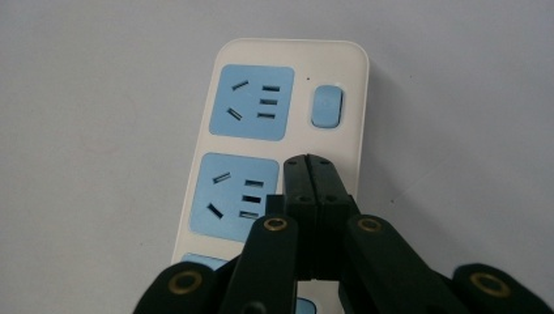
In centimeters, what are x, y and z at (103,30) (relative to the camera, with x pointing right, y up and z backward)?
(-11.7, 8.5, -19.1)

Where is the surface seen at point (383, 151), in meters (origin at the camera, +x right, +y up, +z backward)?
(0.052, 0.003, -0.138)

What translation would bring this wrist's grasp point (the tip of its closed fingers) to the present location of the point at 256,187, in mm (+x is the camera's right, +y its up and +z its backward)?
(-17, -6, -2)

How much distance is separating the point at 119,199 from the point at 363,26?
16.5 centimetres

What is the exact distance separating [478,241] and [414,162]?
1.65 inches

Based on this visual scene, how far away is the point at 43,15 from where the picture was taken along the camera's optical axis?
0.676ft

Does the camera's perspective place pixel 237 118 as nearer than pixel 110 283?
Yes

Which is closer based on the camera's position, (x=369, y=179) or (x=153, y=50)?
(x=369, y=179)

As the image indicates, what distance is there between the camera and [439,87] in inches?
5.45

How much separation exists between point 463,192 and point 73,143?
0.216 meters

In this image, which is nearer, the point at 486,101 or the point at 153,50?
the point at 486,101

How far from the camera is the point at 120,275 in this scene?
14.9 centimetres

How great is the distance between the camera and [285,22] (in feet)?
0.535

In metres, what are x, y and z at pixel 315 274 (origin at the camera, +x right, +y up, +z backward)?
(0.010, -0.029, -0.070)

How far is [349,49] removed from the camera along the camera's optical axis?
122mm

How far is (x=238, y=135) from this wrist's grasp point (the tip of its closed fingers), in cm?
3.1

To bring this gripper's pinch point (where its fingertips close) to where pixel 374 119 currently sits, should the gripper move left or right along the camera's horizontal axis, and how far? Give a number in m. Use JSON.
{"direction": "right", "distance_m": 0.040}

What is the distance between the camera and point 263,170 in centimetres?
11.5

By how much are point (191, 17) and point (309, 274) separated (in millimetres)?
170

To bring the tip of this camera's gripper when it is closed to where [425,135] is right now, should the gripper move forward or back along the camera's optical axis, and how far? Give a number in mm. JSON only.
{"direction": "forward", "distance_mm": 23}

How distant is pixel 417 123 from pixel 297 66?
2.56 inches

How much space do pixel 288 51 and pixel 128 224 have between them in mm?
123

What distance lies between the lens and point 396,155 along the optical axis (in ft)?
0.446

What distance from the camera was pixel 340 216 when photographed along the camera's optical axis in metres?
0.067

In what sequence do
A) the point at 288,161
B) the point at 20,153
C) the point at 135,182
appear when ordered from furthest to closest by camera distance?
the point at 20,153
the point at 135,182
the point at 288,161

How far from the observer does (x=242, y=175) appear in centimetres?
11.7

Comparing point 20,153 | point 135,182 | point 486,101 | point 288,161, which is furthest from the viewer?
point 20,153
